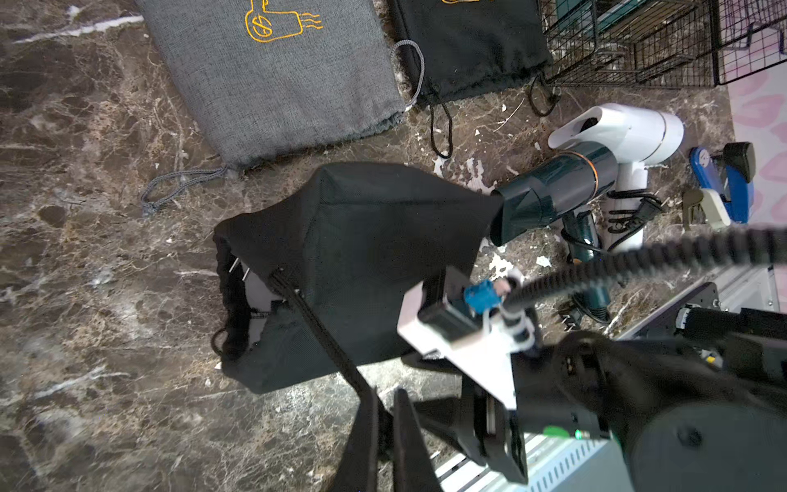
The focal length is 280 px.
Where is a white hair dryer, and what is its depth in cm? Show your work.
Pixel: (618, 128)
Opposite edges: (599, 105), (659, 212)
Span in pixels = √((659 − 599)² + (212 − 105)²) = 123 px
Actual span ≈ 15.6 cm
Distance = focal length × actual span ÷ span in pixels = 280 × 15.6 ÷ 123 = 35.5 cm
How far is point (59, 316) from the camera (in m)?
0.220
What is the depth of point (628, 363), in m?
0.148
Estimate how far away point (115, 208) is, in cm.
23.0
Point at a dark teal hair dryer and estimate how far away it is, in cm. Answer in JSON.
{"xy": [554, 188], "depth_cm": 30.0}
